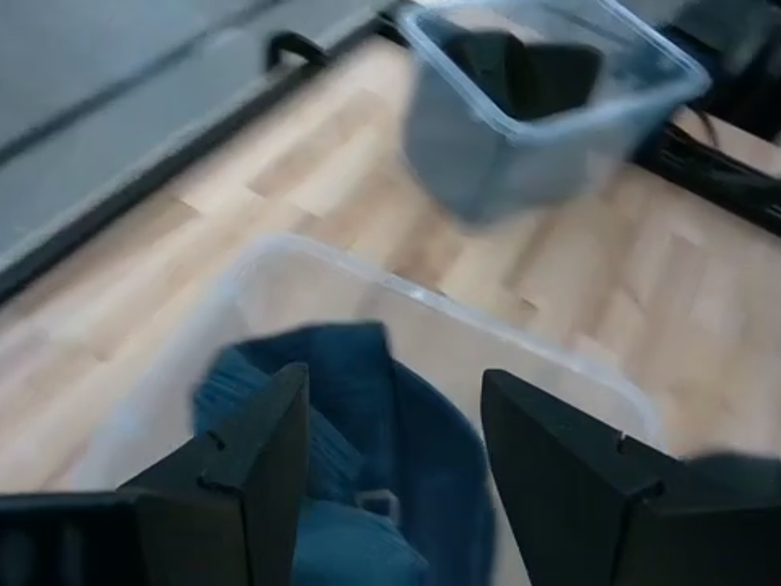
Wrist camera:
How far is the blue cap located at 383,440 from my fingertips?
Close to 21.1 cm.

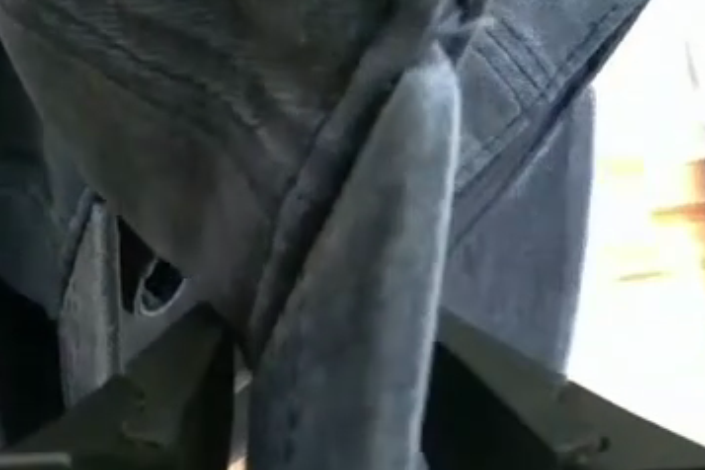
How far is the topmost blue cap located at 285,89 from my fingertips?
Close to 4.7 cm.

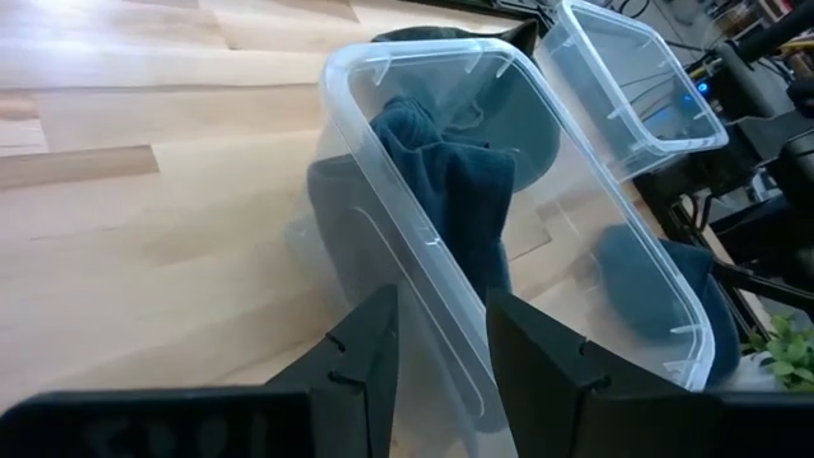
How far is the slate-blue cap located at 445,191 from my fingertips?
Close to 8.6 cm.

